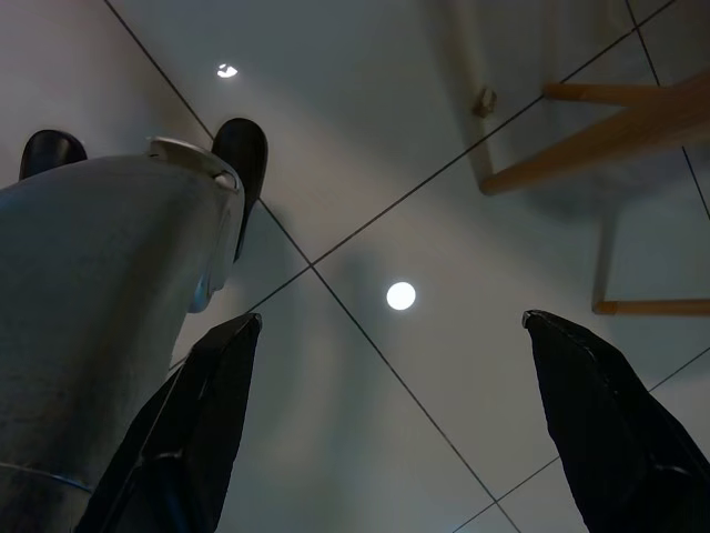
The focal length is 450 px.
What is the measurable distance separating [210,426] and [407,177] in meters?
0.601

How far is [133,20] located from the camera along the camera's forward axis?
55.5 centimetres

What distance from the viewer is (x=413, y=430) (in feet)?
2.600

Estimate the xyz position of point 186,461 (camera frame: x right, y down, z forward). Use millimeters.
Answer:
(-25, 30, 68)

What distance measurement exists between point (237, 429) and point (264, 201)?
1.807 feet

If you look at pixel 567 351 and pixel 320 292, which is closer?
pixel 567 351

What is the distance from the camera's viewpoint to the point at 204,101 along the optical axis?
58.5 cm

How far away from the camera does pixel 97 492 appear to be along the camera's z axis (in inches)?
2.55

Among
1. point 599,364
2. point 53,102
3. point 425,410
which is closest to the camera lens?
point 599,364

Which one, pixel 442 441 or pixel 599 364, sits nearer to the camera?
pixel 599 364

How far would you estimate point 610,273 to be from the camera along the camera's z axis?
781 millimetres

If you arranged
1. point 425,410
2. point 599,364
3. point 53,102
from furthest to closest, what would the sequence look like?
1. point 425,410
2. point 53,102
3. point 599,364

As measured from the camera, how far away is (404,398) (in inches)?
30.28

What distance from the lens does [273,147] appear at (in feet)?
2.010

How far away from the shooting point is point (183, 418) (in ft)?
0.235

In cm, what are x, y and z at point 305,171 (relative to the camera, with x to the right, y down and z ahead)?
(-6.9, -12.3, 62.4)

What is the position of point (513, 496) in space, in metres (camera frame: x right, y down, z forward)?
(0.303, 0.453, 0.860)

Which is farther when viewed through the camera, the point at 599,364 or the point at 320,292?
the point at 320,292

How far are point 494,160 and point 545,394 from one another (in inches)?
24.35

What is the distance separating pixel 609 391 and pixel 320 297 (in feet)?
2.009

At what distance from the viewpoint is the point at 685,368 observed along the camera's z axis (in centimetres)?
84.7

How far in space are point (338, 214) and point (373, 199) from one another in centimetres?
5.5

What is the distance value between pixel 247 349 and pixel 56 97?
599 millimetres
